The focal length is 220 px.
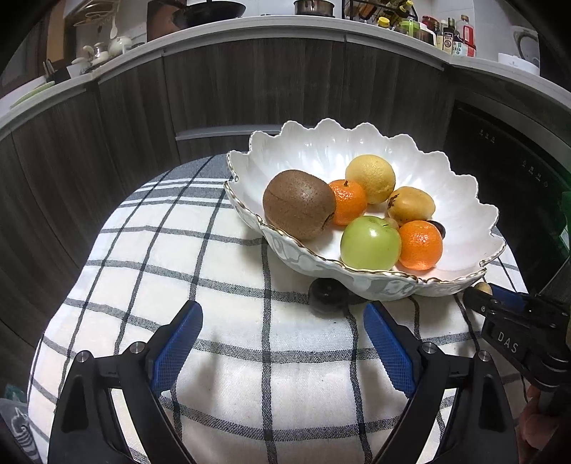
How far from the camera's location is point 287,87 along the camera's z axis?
0.561 meters

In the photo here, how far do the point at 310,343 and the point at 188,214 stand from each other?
0.633ft

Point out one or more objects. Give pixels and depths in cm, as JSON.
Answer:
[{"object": "dark fruit", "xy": [327, 298], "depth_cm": 14.3}]

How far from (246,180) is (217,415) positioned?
0.193 meters

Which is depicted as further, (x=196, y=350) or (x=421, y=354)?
(x=196, y=350)

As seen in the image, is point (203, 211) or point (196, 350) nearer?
point (196, 350)

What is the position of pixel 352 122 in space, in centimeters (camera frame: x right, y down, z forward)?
(23.2, -40.1, 62.5)

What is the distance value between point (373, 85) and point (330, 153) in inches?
19.33

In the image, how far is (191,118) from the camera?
25.10 inches

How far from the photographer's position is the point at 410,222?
0.170 m

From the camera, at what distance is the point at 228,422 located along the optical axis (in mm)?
98

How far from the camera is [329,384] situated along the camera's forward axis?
11.8 centimetres

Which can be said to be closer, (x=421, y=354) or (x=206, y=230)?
(x=421, y=354)

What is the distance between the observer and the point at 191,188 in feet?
0.918

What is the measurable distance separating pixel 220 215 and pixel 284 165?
0.100 meters

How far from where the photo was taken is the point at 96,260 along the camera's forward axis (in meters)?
0.183

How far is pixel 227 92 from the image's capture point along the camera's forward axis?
0.578m

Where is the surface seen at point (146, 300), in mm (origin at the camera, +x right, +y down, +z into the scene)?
(-116, 49, 156)
